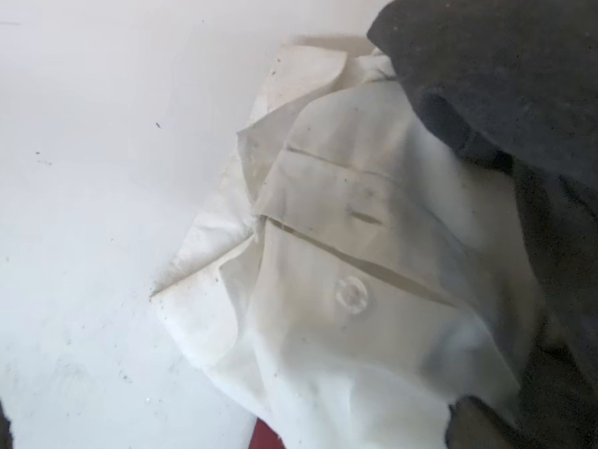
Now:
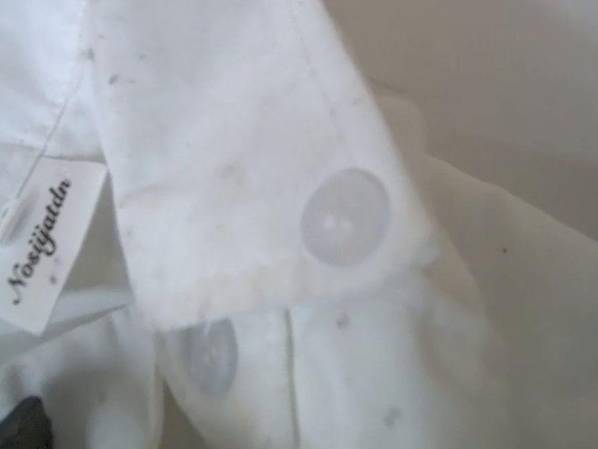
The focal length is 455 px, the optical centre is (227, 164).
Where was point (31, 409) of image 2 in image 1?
on the gripper
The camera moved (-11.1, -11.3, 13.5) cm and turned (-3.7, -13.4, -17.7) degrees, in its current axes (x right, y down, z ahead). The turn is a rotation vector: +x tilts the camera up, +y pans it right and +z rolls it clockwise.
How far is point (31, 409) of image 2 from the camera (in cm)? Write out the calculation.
Same point in image 1: it moves with the camera, so can't triangulate
Depth ≈ 9.0 cm
